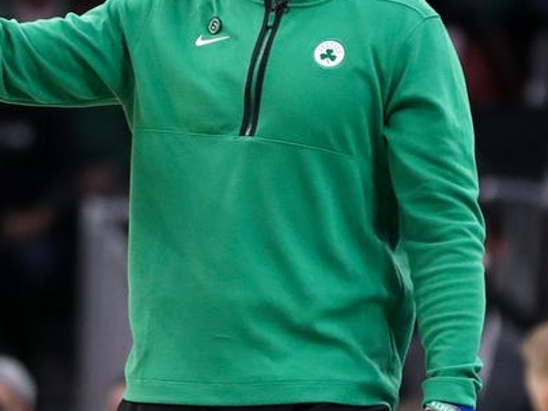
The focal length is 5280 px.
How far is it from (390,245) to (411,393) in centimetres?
972

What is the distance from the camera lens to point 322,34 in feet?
29.8

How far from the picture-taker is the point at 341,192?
9008 mm

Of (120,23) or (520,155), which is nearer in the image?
(120,23)

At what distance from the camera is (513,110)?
21.6 m

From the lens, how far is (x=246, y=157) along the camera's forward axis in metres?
8.94

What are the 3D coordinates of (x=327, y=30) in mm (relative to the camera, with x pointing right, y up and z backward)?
(91, 301, -9097)

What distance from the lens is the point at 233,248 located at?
8.91m

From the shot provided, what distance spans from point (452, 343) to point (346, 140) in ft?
1.35

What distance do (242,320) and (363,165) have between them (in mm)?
387

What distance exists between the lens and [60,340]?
78.8 feet

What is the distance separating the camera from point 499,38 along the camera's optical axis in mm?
25248

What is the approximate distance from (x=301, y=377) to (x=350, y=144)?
44 centimetres

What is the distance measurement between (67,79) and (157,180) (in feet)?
1.28

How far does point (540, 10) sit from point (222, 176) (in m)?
17.5

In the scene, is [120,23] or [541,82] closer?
[120,23]

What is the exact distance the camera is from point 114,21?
371 inches

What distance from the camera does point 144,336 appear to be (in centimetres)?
907

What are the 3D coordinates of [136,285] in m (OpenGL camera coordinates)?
(-0.24, -0.14, -9.15)

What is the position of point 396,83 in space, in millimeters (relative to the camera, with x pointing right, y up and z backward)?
(211, 210, -9121)
